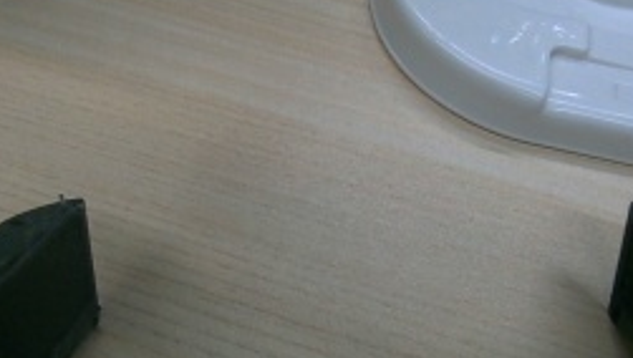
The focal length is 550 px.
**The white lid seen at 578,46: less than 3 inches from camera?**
No.

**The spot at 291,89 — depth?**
4.7 inches.

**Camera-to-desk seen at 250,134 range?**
4.5 inches.

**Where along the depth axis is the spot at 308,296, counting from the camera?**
3.9 inches.

